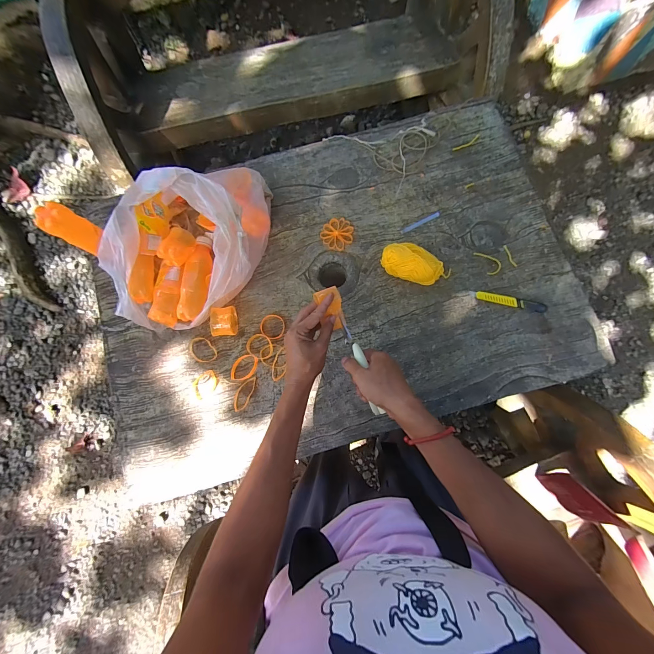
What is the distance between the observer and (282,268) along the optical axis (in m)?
0.589

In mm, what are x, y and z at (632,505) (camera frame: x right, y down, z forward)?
(751, 440, 716)

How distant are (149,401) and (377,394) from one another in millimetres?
442

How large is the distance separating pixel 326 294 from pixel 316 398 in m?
0.209

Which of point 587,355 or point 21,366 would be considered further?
point 21,366

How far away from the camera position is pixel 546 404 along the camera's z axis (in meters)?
0.859

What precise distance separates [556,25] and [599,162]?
60.8 centimetres

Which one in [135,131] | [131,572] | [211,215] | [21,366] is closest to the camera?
[211,215]

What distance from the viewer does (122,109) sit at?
0.917m

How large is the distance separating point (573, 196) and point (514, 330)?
1255 millimetres

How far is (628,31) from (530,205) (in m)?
1.208

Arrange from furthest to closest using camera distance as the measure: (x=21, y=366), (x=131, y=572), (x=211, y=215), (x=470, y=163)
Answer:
(x=21, y=366) > (x=131, y=572) > (x=470, y=163) > (x=211, y=215)

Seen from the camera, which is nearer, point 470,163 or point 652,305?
point 470,163

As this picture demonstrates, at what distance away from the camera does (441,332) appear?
1.820 feet

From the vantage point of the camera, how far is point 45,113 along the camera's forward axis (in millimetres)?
1453

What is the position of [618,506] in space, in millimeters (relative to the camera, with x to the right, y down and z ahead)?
(748, 460, 746)

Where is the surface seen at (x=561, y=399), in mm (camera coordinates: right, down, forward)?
(632, 196, 785)

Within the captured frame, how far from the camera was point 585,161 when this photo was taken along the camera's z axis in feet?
4.373

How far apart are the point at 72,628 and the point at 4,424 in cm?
85.9

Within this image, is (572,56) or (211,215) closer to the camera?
(211,215)

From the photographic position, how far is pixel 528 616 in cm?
18.5

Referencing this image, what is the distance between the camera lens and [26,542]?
1176 mm

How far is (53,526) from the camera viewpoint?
1190mm
